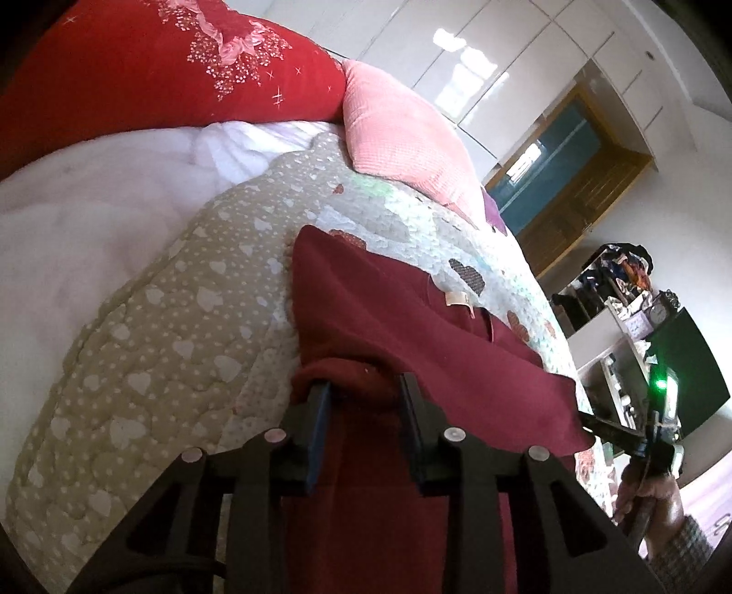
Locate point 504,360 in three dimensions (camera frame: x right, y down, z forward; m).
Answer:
(0.129, 0.048, 0.234)

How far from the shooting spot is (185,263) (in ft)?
0.506

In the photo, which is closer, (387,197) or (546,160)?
(387,197)

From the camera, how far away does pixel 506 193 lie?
267.0cm

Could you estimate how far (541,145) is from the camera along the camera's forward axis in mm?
2207

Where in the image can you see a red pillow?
[159, 69]

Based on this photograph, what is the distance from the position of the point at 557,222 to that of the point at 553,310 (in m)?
1.024

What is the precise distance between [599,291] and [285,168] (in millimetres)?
2293

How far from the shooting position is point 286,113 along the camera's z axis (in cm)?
38.9

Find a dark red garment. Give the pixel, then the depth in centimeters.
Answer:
[411, 329], 18.4 centimeters

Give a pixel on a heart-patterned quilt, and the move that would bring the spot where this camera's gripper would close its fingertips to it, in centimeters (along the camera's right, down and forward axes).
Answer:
[151, 347], offset (-10.9, -1.5, -1.8)

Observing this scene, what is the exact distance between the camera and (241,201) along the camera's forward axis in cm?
22.1

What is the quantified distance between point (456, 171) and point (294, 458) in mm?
595

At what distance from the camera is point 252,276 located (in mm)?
184

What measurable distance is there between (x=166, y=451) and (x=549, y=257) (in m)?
2.822

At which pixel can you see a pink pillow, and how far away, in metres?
[402, 137], 0.430 metres

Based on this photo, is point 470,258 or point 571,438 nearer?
point 571,438

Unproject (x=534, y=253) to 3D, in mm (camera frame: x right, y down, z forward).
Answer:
(1732, -556, 2451)

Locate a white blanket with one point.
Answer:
(91,191)

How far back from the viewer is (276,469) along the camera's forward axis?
64mm

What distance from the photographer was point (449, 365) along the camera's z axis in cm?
18.9

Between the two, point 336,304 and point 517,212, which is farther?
point 517,212
